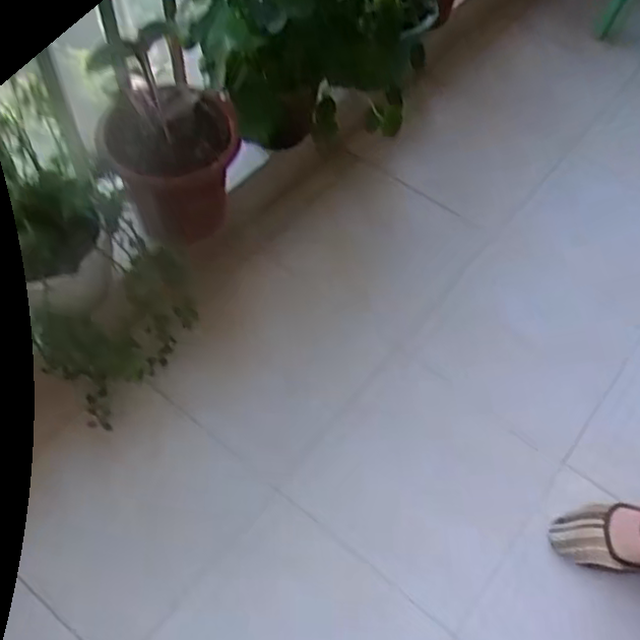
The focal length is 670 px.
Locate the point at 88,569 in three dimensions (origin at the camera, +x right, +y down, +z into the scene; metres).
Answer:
(-0.292, 0.315, 0.850)

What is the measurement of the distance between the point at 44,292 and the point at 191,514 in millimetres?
348

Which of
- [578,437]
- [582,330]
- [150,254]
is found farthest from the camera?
[582,330]

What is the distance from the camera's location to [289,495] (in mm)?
944

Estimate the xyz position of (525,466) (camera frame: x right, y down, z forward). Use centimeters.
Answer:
(30.9, 22.1, 101.1)

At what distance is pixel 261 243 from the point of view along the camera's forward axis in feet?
3.585

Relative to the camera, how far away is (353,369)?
1080 mm

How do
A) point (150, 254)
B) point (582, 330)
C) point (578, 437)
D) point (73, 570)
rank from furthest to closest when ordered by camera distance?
point (582, 330) > point (578, 437) > point (150, 254) > point (73, 570)

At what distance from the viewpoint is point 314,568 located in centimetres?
89.6

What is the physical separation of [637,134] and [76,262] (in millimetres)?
1191

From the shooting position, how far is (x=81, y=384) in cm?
93.4

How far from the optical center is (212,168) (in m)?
0.887

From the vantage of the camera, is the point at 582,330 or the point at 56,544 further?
the point at 582,330

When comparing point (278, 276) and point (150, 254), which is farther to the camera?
point (278, 276)

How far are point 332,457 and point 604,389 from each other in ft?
1.493

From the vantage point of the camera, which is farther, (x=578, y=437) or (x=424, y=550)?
(x=578, y=437)

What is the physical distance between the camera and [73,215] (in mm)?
817

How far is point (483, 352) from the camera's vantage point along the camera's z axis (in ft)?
3.702

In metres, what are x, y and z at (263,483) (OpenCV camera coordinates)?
(-0.079, 0.229, 0.944)

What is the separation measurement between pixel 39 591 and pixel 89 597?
62 mm

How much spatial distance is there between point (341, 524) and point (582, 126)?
3.599ft

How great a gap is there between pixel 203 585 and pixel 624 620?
21.26 inches

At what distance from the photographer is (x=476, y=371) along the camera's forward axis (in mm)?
1109
